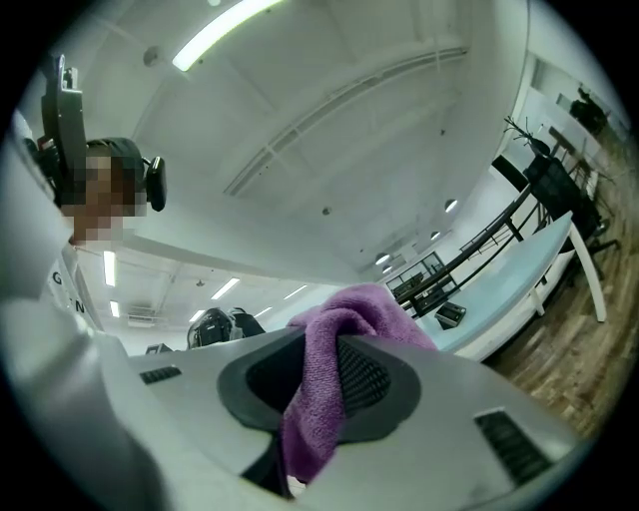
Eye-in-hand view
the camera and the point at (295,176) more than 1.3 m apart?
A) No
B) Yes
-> B
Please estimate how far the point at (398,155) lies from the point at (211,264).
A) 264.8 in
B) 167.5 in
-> B
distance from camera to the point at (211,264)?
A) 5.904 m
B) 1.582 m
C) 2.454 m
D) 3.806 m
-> B
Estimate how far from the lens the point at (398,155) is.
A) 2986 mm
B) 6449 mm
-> A
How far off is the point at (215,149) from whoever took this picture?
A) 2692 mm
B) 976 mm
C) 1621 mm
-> C
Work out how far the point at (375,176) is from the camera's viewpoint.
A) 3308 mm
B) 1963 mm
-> A
